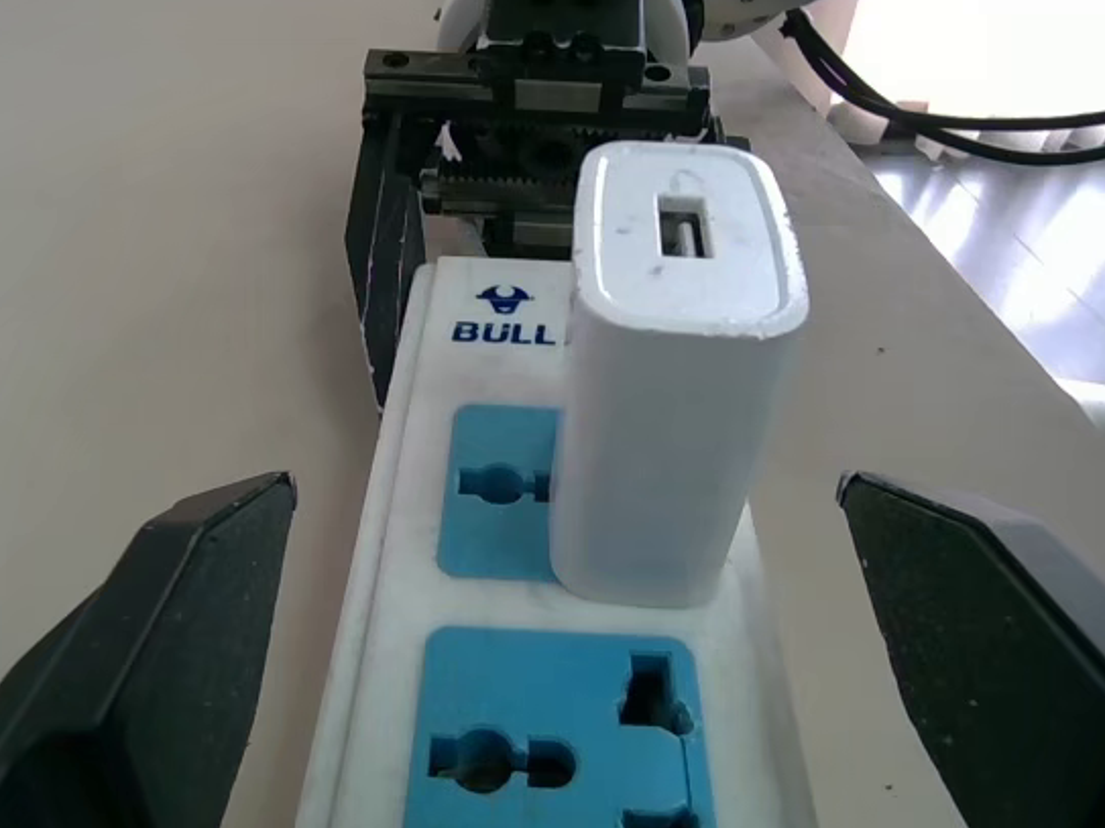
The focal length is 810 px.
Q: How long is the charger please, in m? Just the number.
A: 0.061
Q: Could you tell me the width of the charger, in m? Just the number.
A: 0.023
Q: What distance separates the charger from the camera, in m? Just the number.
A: 0.083
